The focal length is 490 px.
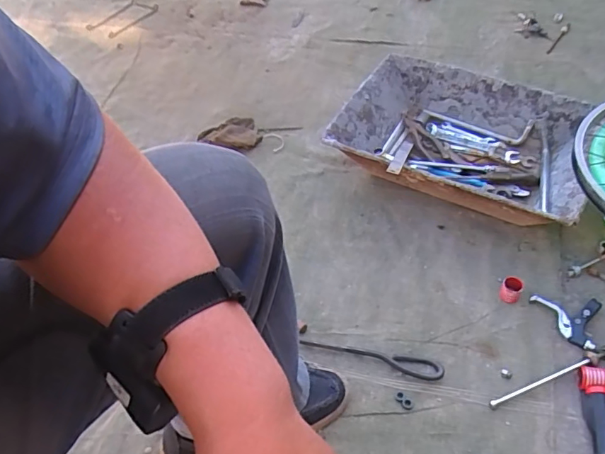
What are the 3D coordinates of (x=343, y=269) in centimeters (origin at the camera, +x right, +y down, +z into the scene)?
(7.9, 7.7, 86.8)

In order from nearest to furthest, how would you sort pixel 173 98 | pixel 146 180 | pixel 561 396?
pixel 146 180 → pixel 561 396 → pixel 173 98

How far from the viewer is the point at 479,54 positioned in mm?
1144

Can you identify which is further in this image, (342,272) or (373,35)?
(373,35)

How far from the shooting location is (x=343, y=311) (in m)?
0.817

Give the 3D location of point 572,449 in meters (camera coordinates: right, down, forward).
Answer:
(0.372, 0.305, 0.621)

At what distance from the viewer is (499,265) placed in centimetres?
81.2

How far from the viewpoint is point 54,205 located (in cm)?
28.9

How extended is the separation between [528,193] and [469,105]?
0.770 ft

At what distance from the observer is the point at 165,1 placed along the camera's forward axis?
1.564 m

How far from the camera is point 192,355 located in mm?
267

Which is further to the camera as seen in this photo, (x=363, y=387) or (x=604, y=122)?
(x=604, y=122)

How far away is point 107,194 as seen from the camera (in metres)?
0.295

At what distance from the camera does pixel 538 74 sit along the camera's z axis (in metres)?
1.073

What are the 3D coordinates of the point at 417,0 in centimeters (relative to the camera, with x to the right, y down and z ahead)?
(32.5, -62.6, 134.5)

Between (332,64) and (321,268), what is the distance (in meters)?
0.610

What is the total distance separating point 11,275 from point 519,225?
0.776m

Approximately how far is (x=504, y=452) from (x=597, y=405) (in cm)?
14.7

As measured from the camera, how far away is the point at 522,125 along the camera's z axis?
0.937 meters

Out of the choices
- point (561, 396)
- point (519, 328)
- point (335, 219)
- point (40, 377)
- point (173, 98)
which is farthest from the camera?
point (173, 98)

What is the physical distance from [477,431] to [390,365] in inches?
6.15

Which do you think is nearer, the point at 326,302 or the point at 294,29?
the point at 326,302

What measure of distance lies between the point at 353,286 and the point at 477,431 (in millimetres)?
303
